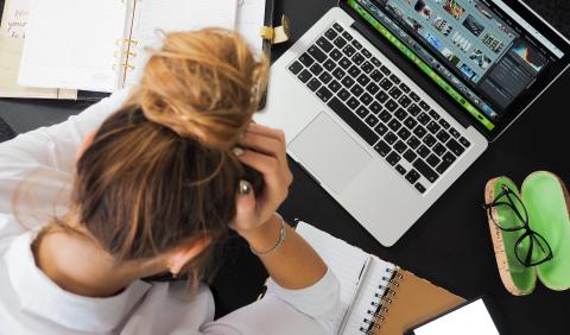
the laptop keyboard major axis length: 0.277 metres
the laptop key located at (x=353, y=121) actual length: 0.092 metres
depth reading for the eyeglasses: 1.114 metres
